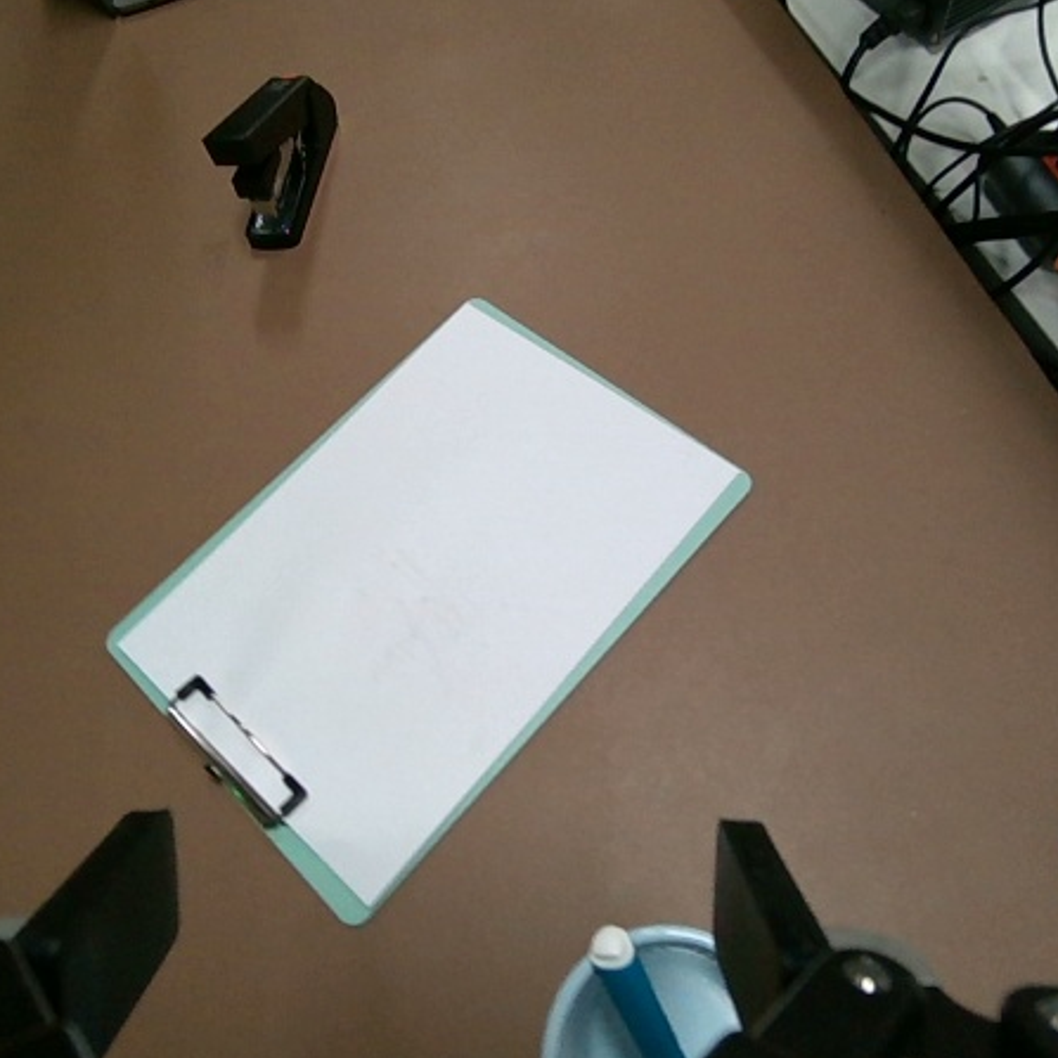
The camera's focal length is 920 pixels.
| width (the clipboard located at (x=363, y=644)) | 0.31 m |
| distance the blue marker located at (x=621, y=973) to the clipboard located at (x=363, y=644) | 0.24 m |
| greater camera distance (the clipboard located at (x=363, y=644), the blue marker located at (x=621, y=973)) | the clipboard |
